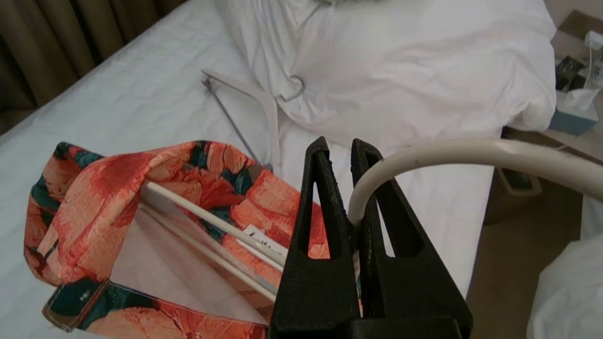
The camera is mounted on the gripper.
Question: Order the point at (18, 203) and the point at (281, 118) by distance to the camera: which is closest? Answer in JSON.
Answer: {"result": "point at (18, 203)"}

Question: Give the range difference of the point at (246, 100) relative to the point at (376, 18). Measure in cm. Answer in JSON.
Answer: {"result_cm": 20.0}

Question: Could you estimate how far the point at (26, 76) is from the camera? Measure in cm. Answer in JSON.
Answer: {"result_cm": 145.0}

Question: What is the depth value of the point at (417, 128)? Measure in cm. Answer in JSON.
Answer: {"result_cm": 93.7}

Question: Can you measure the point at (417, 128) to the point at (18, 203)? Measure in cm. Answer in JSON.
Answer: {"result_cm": 97.3}

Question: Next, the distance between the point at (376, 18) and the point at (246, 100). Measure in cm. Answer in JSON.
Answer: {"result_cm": 43.7}

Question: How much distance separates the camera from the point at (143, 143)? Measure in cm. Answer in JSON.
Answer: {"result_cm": 92.7}

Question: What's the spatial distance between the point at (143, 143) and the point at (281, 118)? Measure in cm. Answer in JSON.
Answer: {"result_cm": 37.5}

